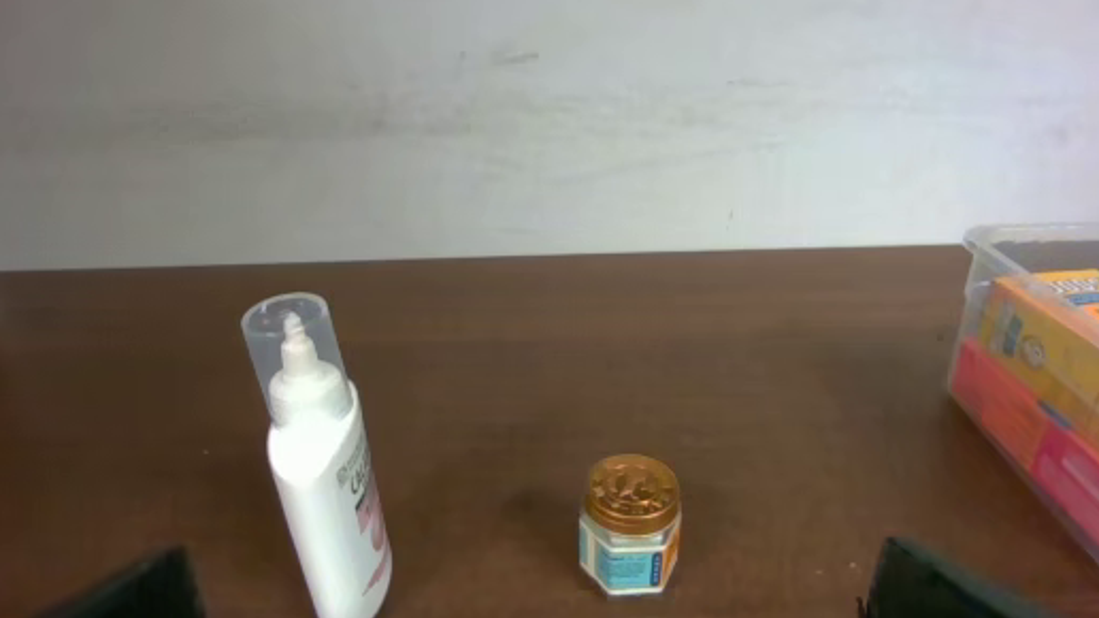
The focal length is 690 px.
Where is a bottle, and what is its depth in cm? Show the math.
Position in the image: (318, 442)
Edge pixels: (274, 473), (367, 453)
Size in the image = √((367 - 274)² + (473 - 453)²) = 95 px
True size ≈ 3.3 cm
Depth = focal length × true size / size in the image = 690 × 3.3 / 95 = 24.0 cm
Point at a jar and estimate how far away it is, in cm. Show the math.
Position in the image: (631, 510)
Edge pixels: (630, 454), (630, 593)
Size in the image = 593 - 454 = 139 px
True size ≈ 5.9 cm
Depth = focal length × true size / size in the image = 690 × 5.9 / 139 = 29.3 cm
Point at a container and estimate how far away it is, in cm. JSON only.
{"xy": [1085, 363], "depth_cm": 31.0}
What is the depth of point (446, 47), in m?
0.539
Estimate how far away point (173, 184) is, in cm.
60.0
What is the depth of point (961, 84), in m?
0.548
